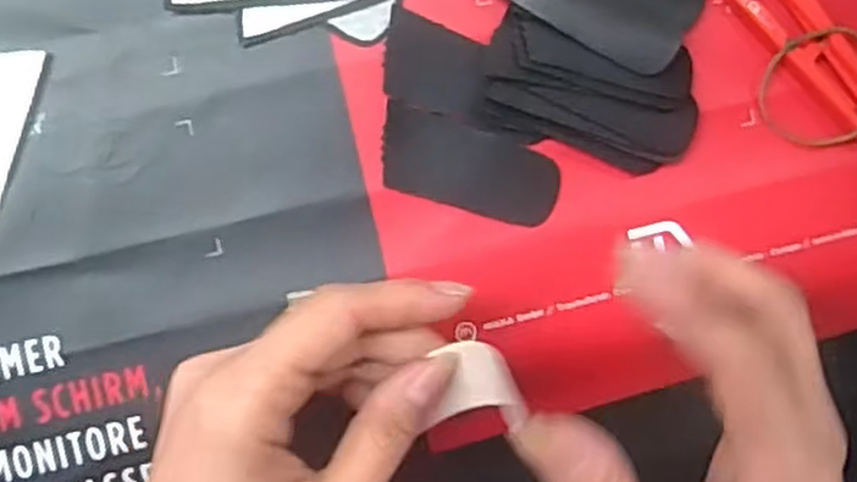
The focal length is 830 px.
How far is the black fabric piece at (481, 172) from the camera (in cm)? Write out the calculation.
Endpoints: (381, 143), (559, 196)
Physical size ≈ 7.3 cm
Size in pixels = √((559 - 381)² + (196 - 143)²) = 186 px
Depth = focal length × physical size / size in pixels = 830 × 7.3 / 186 = 32.6 cm
